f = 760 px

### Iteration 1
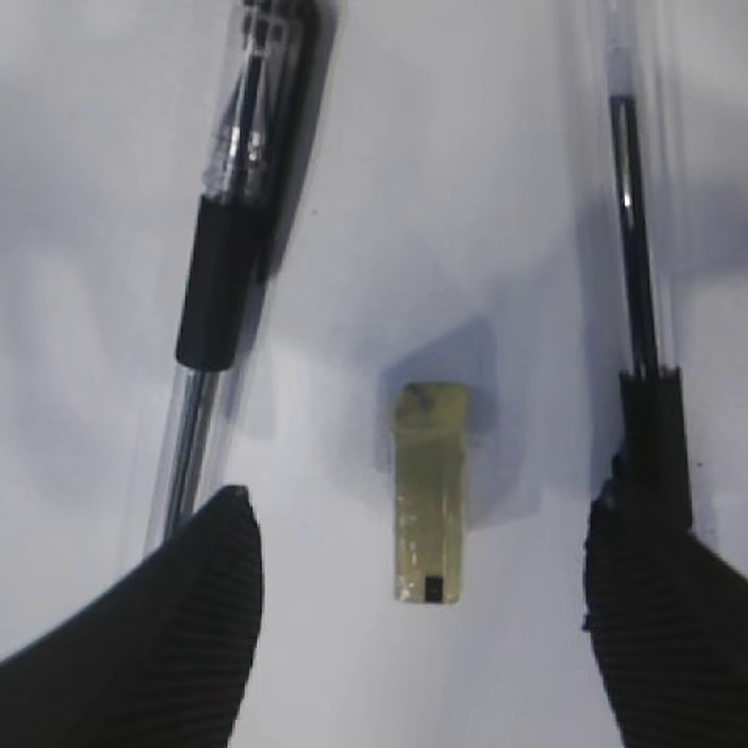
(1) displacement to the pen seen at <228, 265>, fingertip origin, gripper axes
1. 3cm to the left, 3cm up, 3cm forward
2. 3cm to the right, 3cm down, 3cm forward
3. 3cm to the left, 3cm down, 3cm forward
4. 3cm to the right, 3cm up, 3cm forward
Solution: 1.

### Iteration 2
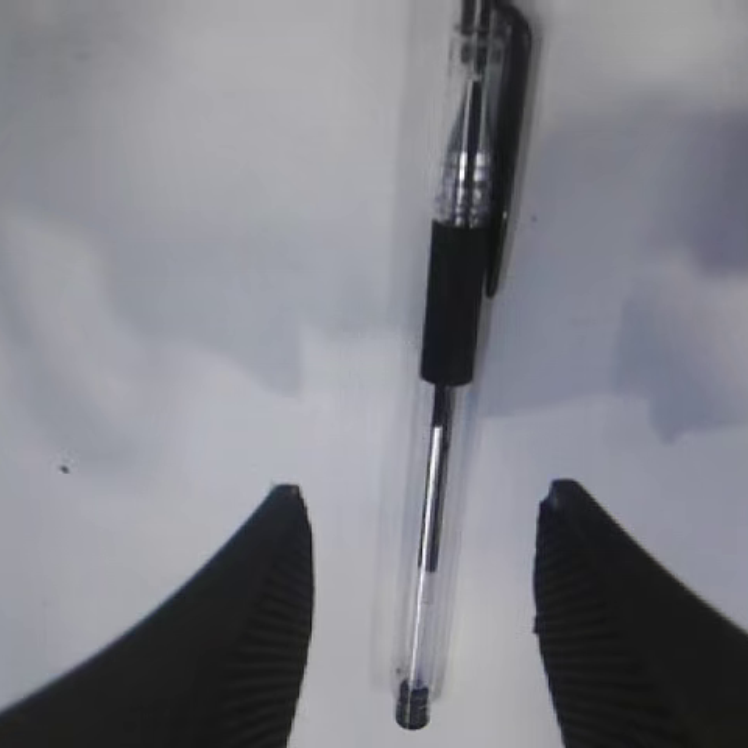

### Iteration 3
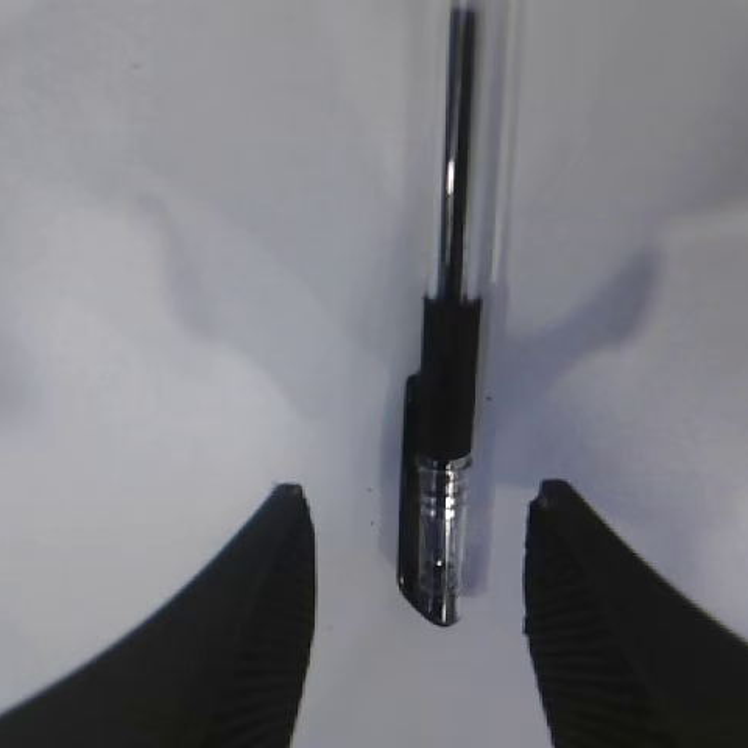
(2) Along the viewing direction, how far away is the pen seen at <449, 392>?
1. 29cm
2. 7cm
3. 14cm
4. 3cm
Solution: 3.
